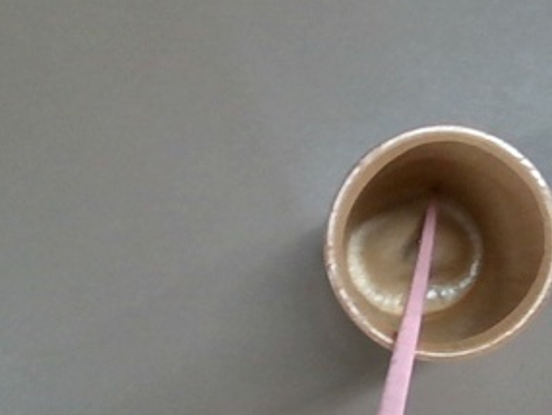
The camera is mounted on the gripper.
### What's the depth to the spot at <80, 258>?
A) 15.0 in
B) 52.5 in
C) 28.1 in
A

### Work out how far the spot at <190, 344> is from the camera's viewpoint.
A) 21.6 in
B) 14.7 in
B

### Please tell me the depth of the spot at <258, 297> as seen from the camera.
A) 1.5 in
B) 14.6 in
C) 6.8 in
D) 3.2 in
B

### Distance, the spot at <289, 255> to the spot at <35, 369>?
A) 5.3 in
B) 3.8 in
A

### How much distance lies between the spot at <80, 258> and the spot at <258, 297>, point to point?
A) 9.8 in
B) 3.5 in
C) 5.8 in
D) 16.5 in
B

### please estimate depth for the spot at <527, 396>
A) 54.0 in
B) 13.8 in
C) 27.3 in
B

